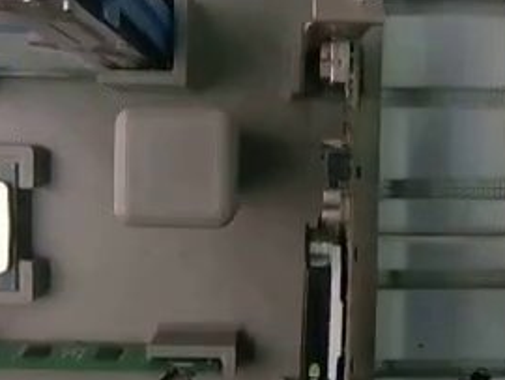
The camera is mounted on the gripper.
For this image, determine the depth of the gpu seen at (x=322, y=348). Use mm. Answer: Approximately 242 millimetres.
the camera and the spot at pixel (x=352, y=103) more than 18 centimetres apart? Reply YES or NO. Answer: YES
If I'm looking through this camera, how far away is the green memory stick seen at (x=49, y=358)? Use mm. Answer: That's 302 millimetres.
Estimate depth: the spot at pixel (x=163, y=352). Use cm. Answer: That's 30 centimetres.
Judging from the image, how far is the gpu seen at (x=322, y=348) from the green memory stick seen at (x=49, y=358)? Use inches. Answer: About 5 inches.
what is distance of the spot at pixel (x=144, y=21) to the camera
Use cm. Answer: It's roughly 24 centimetres from the lens.
